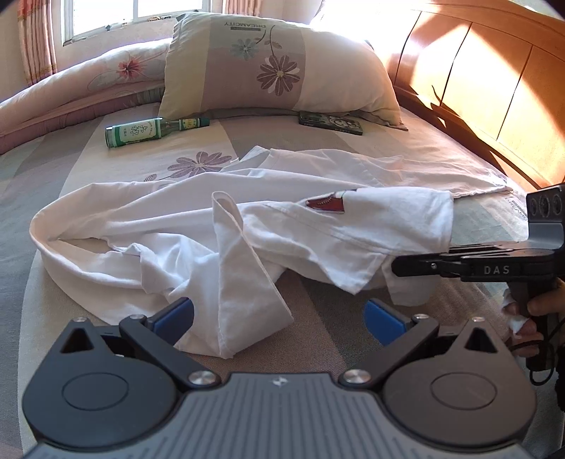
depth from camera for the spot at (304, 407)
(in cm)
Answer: Around 5.0 cm.
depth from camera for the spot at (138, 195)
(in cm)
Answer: Around 32.4 cm.
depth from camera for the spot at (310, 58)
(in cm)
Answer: Around 55.9 cm.
